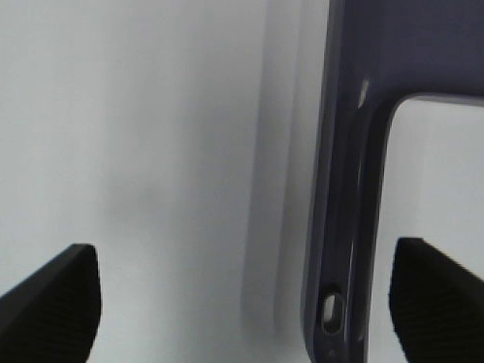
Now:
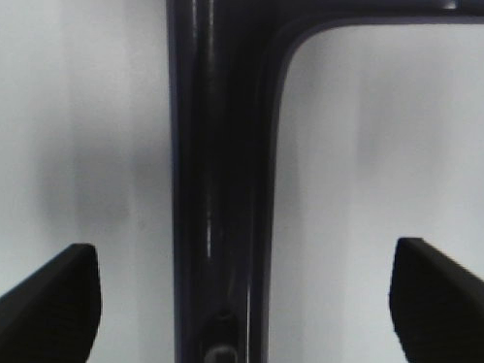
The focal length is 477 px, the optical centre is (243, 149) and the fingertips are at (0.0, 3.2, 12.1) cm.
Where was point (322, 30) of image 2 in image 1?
[406, 100]
